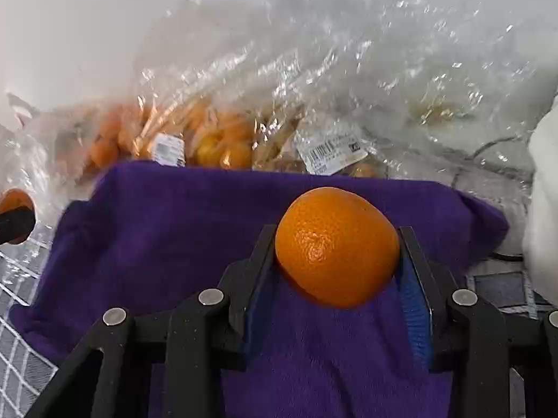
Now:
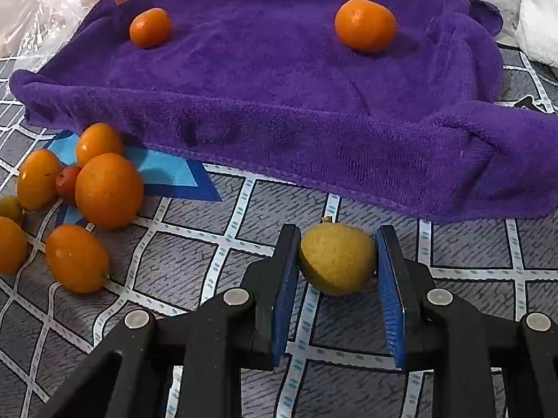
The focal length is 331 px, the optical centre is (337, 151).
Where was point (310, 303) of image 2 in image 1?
out of view
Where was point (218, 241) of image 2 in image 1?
out of view
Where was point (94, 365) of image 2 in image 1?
on the gripper
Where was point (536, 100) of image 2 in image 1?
hidden
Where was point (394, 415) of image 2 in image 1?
out of view
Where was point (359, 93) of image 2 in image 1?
[343, 385]
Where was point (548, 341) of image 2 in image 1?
on the gripper
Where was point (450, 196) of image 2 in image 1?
out of view
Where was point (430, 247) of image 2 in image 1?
out of view
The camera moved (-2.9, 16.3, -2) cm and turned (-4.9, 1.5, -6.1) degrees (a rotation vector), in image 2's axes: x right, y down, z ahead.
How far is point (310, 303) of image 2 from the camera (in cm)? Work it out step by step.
Same point in image 1: out of view, so can't triangulate
Depth ≈ 11.7 cm
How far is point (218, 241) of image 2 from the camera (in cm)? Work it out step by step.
Same point in image 1: out of view, so can't triangulate
Depth ≈ 13.7 cm
